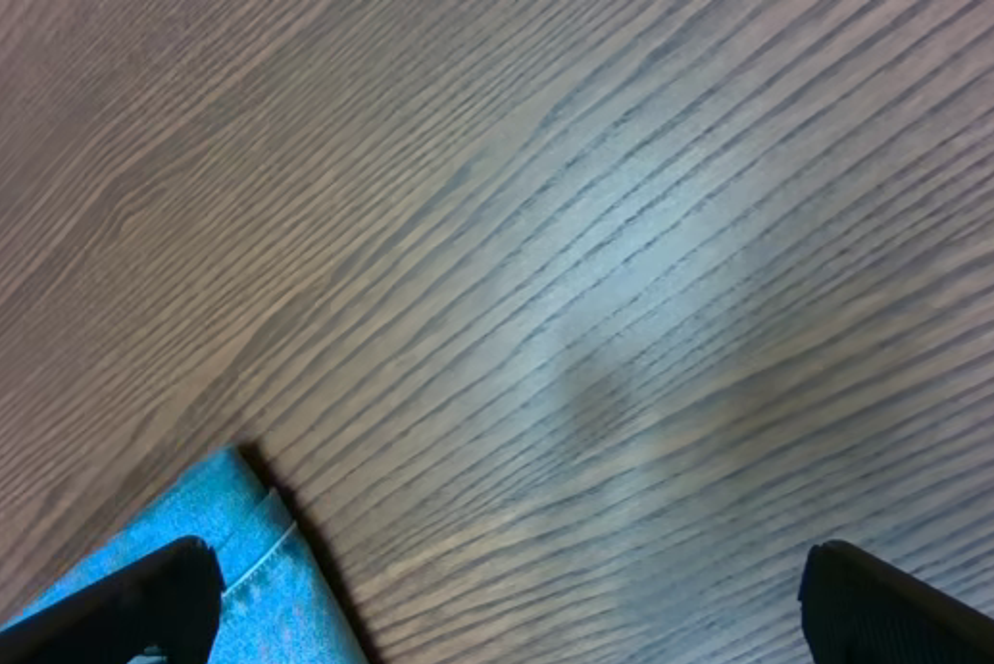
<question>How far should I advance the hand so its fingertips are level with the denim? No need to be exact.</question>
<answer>~12 cm.</answer>
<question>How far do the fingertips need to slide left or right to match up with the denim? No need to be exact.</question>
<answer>Left 10 cm.</answer>
